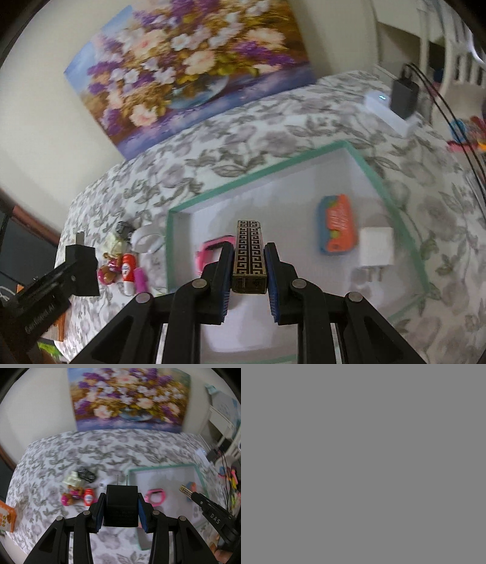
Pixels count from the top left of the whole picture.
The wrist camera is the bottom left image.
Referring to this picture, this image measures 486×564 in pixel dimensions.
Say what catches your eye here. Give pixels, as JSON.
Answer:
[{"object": "tray", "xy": [200, 476]}]

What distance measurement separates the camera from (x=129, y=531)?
210 millimetres

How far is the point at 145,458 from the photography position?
33.4 cm

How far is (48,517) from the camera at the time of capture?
8.35 inches

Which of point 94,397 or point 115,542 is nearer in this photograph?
point 115,542

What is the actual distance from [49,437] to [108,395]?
1.478 feet

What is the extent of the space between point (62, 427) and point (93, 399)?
0.860 ft

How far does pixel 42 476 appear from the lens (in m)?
0.30

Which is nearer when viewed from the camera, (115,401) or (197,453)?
(115,401)

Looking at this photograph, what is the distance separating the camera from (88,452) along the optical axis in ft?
1.17

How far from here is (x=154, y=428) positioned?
0.44 meters

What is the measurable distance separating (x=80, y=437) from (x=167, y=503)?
47.0cm

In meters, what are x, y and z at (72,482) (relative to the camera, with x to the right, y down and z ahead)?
(-0.145, 0.033, 0.257)

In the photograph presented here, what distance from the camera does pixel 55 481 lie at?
284mm

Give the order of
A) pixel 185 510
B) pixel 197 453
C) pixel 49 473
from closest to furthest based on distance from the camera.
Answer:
1. pixel 185 510
2. pixel 49 473
3. pixel 197 453

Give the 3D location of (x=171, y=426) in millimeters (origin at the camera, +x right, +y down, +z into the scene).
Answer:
(288, -252, 414)

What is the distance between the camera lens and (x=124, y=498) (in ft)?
0.34

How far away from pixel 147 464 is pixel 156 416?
27.4 cm
